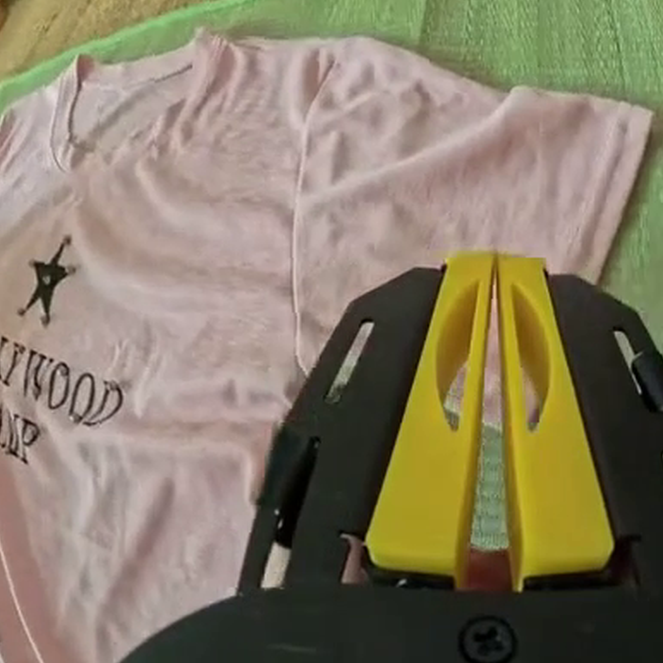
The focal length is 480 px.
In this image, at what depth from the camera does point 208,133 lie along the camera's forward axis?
31.1 centimetres

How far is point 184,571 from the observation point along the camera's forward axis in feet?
0.77

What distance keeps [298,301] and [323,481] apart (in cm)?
17.6

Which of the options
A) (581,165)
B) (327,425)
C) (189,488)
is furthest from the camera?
(189,488)

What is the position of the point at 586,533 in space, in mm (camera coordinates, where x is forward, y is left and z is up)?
(58, -33, -30)

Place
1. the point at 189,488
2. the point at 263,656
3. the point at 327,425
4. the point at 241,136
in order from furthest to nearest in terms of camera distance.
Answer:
the point at 241,136 → the point at 189,488 → the point at 327,425 → the point at 263,656

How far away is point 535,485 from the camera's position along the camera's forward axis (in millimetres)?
65

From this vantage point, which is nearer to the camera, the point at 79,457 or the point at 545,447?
the point at 545,447

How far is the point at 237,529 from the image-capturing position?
22.9 cm

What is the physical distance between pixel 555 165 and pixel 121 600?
12.97 inches

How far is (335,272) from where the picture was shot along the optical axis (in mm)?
239

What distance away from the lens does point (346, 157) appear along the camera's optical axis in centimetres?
25.6

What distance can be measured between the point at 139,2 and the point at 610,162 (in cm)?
50.7

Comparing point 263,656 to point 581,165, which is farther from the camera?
point 581,165

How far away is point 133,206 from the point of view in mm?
325

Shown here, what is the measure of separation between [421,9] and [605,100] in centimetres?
14.4

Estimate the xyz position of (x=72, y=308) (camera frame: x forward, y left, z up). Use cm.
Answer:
(32.5, 18.4, 1.1)

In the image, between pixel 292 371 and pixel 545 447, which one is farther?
pixel 292 371

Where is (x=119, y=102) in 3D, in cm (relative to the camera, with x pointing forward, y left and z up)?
(37.7, 19.4, 18.4)

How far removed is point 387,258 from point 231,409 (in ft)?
0.36

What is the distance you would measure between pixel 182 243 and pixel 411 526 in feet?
0.86

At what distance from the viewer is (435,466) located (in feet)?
0.23

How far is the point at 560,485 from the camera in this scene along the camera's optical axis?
0.06 m
